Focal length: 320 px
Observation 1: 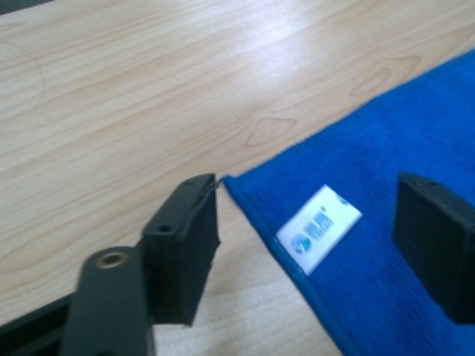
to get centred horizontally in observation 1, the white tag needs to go left.
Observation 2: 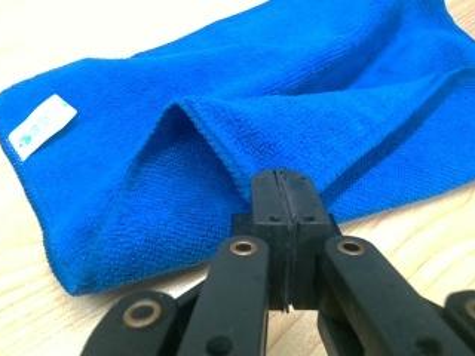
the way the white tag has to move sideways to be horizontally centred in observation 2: right.
